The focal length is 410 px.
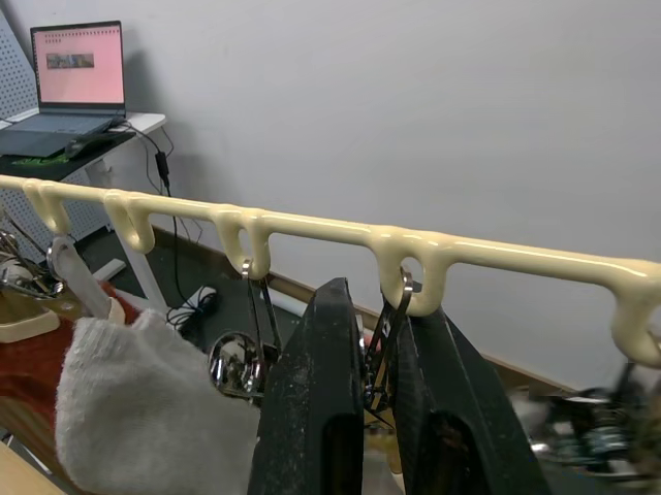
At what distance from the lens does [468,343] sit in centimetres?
7.2

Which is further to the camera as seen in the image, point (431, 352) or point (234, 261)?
point (234, 261)

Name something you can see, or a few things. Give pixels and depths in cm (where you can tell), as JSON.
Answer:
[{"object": "laptop", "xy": [71, 78], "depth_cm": 104.6}, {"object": "light grey sock", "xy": [134, 407]}]

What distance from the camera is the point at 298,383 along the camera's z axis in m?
0.064

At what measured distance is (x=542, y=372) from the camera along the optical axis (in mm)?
896

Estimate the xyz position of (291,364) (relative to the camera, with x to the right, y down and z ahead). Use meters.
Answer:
(-0.007, 0.020, 0.067)

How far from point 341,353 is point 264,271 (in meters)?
0.035

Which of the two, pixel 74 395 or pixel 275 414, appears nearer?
pixel 275 414

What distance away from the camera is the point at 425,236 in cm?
7.3

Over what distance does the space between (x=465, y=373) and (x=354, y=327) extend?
2.1 cm

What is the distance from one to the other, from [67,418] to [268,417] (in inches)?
1.97

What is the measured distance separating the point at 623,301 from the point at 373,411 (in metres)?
0.049

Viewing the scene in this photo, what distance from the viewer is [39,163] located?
0.872 m

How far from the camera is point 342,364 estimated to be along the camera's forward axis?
0.216 feet

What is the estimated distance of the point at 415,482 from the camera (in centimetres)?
6.6

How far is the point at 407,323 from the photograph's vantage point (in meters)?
0.078

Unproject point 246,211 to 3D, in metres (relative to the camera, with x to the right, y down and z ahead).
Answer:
(-0.020, -0.008, 0.091)
